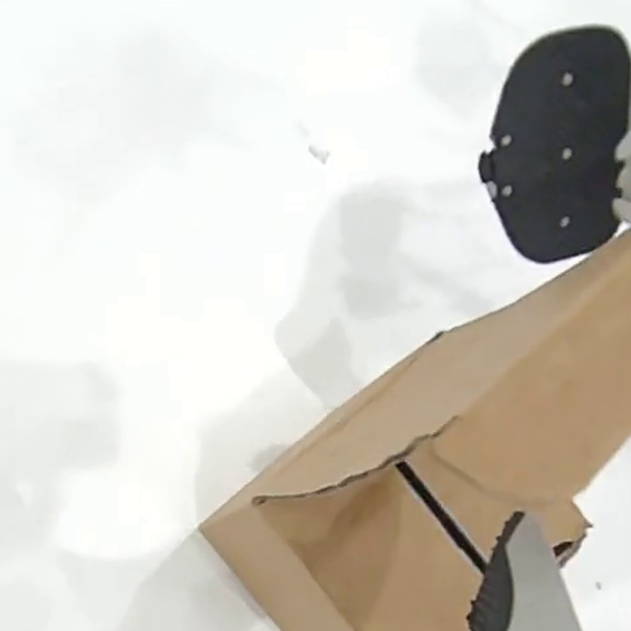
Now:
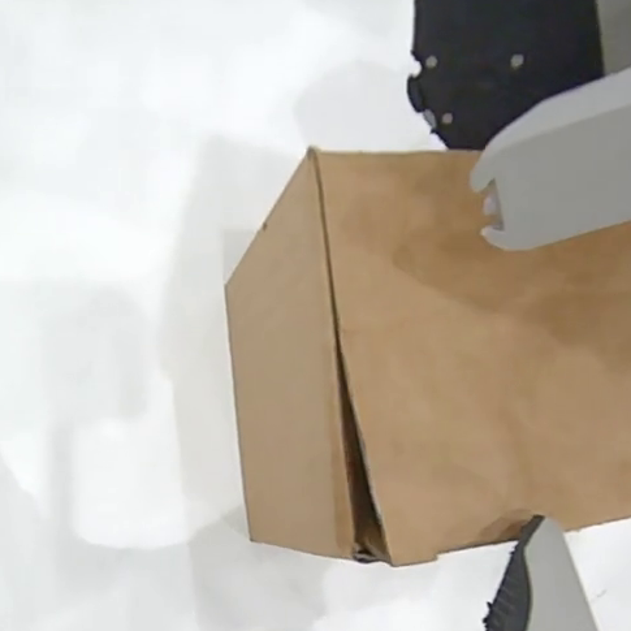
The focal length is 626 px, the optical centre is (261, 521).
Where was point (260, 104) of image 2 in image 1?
[263, 312]
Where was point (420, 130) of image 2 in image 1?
[385, 339]
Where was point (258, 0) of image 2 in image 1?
[269, 233]
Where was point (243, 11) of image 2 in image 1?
[257, 240]
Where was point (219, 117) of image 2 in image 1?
[229, 319]
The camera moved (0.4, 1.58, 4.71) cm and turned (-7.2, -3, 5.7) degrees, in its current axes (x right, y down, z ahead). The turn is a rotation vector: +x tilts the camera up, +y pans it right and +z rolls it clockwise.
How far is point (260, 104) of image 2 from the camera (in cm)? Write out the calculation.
Same point in image 1: (263, 312)
Lens distortion: too large to triangulate
Depth ~ 19.4 cm
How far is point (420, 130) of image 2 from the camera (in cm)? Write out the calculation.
Same point in image 1: (385, 339)
Lens distortion: too large to triangulate
Depth ~ 20.9 cm
